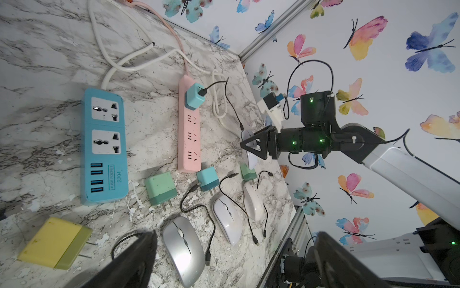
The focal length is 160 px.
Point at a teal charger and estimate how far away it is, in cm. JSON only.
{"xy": [195, 99], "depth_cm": 35.2}
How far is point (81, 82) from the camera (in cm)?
26.0
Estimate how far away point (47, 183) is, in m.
0.202
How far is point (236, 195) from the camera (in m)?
0.454
